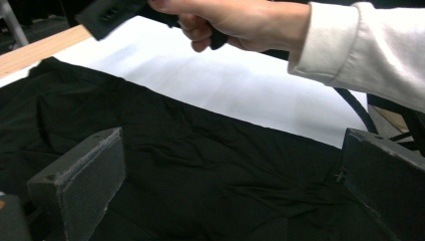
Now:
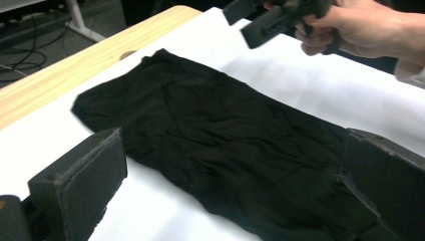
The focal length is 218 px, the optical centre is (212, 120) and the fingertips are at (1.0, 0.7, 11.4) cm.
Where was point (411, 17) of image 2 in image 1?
[276, 5]
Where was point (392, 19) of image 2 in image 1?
[257, 6]
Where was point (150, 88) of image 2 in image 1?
[26, 100]
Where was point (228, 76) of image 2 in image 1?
[125, 81]
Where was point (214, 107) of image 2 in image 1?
[103, 115]
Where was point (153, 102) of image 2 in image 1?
[23, 115]
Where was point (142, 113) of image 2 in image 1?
[2, 129]
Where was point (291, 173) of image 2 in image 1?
[182, 178]
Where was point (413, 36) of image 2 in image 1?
[284, 25]
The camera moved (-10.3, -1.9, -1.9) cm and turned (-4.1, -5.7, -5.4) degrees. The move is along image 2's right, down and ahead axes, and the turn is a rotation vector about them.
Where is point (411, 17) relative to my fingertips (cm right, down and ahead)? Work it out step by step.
Match in image 1: (276, 5)
Lens distortion: small
Corrected for the turn = (276, 5) rotated by (4.1, 5.7, 5.4) degrees = (316, -13)
Disparity in x = 316 - 411 = -95 px
Pixels from centre = 316 - 212 = 104 px
Depth = (focal length · move right - pixels from centre · move ahead) / disparity = (218 · (-10.3) - 104 · (-1.9)) / (-95) = (-2245.4 - (-197.6)) / (-95) = -2047.8 / (-95) = 21.6 cm
Right of the camera = (x - centre x) · depth / focal length = (411 - 212) · 21.6 / 218 = 19.7 cm
Down from the camera = (y - centre y) · depth / focal length = (17 - 120) · 21.6 / 218 = -10.2 cm
Offset = (right, down, depth) - fingertips = (19.7, -10.2, 21.6) - (1.0, 0.7, 11.4) = (18.7, -10.9, 10.2) cm
Would the fingertips close on that exact spot? no
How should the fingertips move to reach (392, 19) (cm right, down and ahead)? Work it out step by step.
Match in image 1: (257, 6)
Lens distortion: small
Corrected for the turn = (257, 6) rotated by (4.1, 5.7, 5.4) degrees = (295, -12)
Disparity in x = 295 - 392 = -97 px
Pixels from centre = 295 - 212 = 83 px
Depth = (focal length · move right - pixels from centre · move ahead) / disparity = (218 · (-10.3) - 83 · (-1.9)) / (-97) = (-2245.4 - (-157.7)) / (-97) = -2087.7 / (-97) = 21.5 cm
Right of the camera ≈ 17.9 cm
Down from the camera ≈ -10.0 cm
Offset = (right, down, depth) - fingertips = (17.9, -10.0, 21.5) - (1.0, 0.7, 11.4) = (16.9, -10.7, 10.1) cm
Would the fingertips close on that exact spot? no
